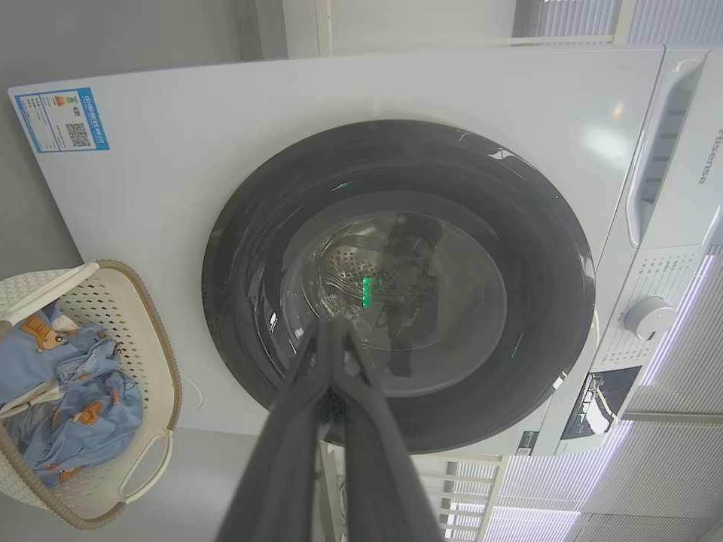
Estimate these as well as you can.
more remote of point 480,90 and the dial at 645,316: the dial at 645,316
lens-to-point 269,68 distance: 35.1 centimeters
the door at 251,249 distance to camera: 42.6 centimeters
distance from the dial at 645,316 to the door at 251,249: 46.6 centimeters
